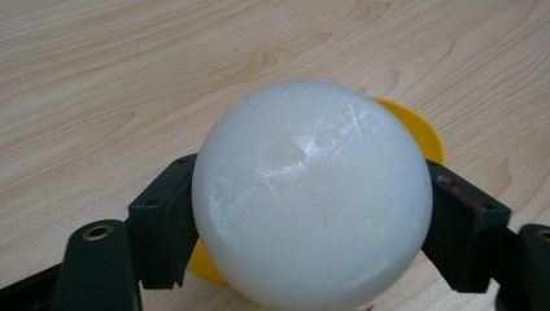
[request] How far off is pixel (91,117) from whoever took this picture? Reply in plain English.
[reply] About 7.4 inches.
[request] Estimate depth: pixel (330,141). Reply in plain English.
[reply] Roughly 2.8 inches.
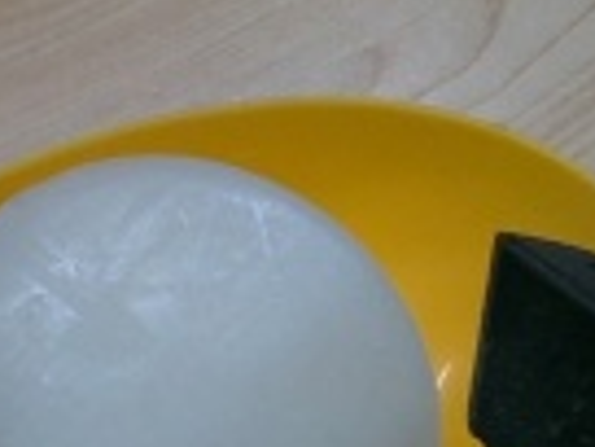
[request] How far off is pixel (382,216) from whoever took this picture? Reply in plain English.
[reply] About 5.9 inches.
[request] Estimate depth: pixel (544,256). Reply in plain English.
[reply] Roughly 3.9 inches.
